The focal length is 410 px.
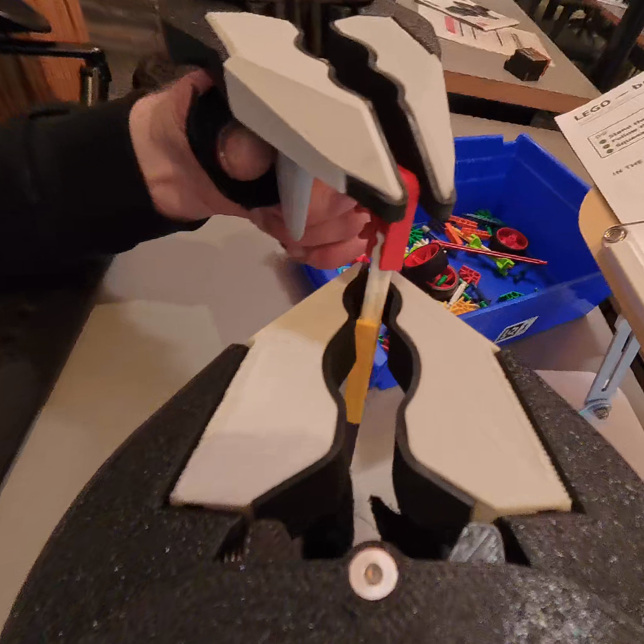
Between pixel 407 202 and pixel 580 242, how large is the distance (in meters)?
0.40

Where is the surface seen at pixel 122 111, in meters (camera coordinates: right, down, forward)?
(-0.114, -0.126, 0.259)

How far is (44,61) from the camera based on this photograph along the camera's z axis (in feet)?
2.00

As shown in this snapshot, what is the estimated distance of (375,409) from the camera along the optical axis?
33.2cm

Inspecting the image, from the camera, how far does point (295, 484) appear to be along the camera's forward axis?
0.07 meters

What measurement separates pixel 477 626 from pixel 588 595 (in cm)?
1.4

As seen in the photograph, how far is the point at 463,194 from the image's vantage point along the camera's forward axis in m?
0.47

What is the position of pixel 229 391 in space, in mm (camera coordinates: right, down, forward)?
(-17, 14, 86)

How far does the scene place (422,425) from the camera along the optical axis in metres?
0.07

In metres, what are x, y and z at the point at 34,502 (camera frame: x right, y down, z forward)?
(-0.168, 0.108, 0.281)

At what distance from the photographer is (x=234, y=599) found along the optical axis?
5.2cm

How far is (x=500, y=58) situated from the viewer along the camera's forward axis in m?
0.72

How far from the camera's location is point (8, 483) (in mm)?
287

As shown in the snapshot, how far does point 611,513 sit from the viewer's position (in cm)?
5.8
